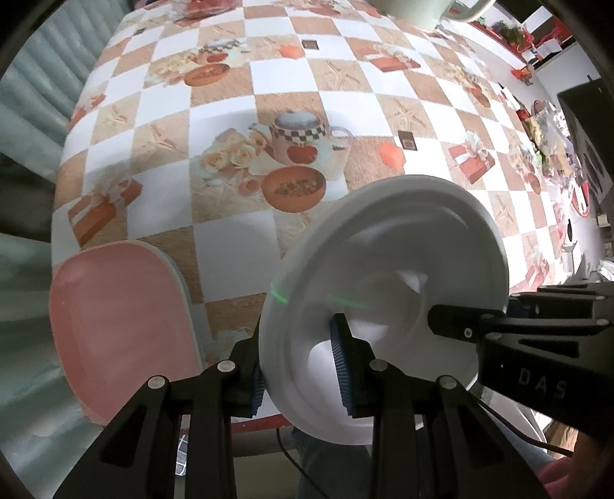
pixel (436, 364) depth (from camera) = 12.7 cm.
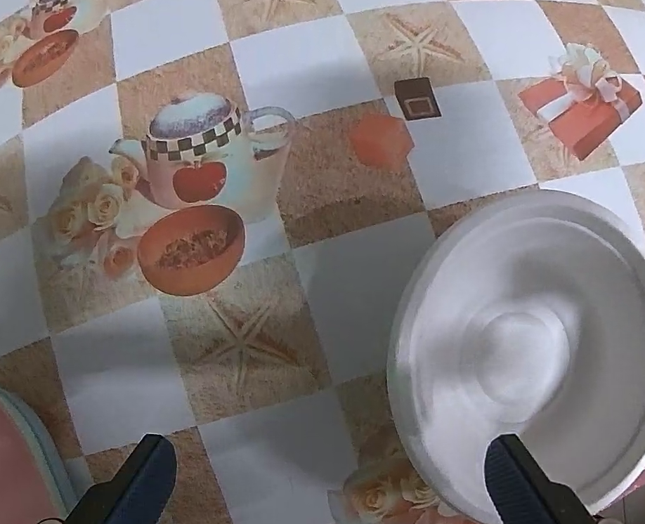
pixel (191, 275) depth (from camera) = 20.3 cm.
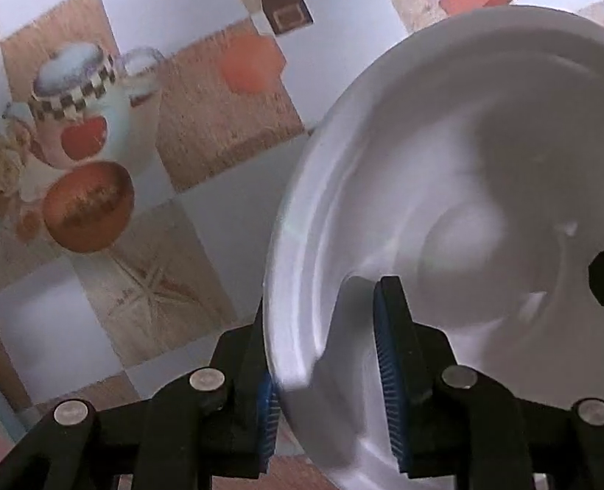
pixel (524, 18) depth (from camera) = 9.5 cm.
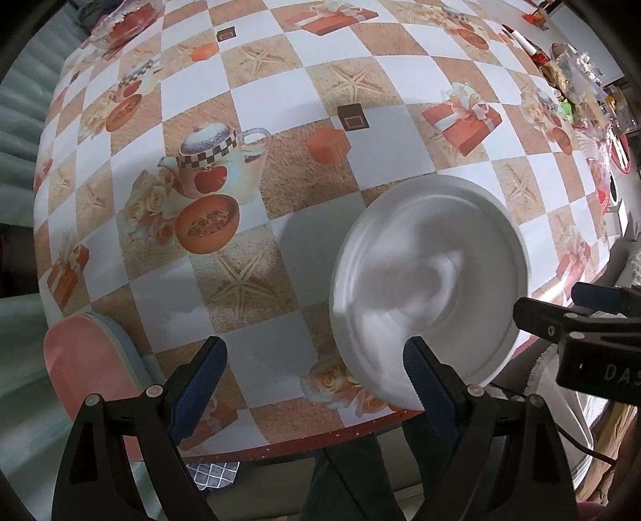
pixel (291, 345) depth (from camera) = 17.6 cm.
